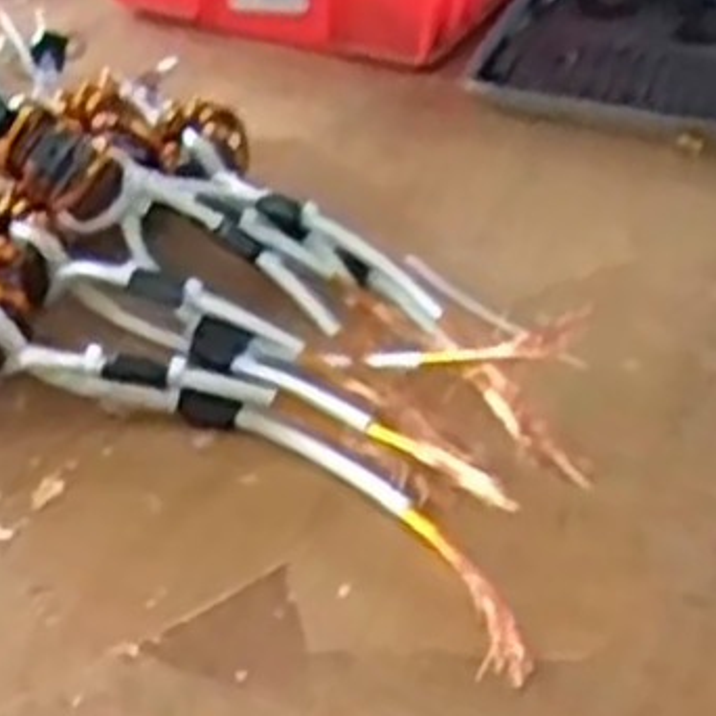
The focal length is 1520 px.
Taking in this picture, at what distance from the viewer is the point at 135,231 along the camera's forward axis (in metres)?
0.81

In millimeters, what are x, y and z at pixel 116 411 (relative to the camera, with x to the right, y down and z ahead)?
(-119, 26, 741)

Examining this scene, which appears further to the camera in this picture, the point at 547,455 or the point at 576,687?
the point at 547,455

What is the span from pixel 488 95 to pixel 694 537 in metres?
0.51

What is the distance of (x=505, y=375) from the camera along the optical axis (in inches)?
29.65

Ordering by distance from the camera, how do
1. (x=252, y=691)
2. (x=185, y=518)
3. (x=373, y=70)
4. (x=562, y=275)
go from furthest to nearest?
(x=373, y=70) > (x=562, y=275) > (x=185, y=518) > (x=252, y=691)

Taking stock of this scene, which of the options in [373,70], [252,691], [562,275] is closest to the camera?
[252,691]

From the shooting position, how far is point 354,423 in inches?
28.06

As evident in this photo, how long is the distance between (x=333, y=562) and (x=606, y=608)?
11.6cm

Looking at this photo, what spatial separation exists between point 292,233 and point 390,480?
18.8cm

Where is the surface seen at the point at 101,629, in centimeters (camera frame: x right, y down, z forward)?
(-10.2, 10.8, 59.8)

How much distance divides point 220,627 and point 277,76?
0.64 meters

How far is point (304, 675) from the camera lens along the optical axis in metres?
0.59

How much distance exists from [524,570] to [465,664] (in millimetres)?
69

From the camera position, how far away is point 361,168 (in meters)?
1.05

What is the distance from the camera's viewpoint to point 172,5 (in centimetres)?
122.8

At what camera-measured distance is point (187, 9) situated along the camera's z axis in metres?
1.22

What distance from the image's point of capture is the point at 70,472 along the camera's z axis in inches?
26.95

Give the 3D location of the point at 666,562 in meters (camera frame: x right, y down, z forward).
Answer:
(0.136, 0.091, 0.686)

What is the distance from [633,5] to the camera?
1.40m

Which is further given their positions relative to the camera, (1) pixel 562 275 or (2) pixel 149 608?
(1) pixel 562 275

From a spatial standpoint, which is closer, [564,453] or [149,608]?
[149,608]

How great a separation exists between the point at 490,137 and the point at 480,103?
0.05 metres
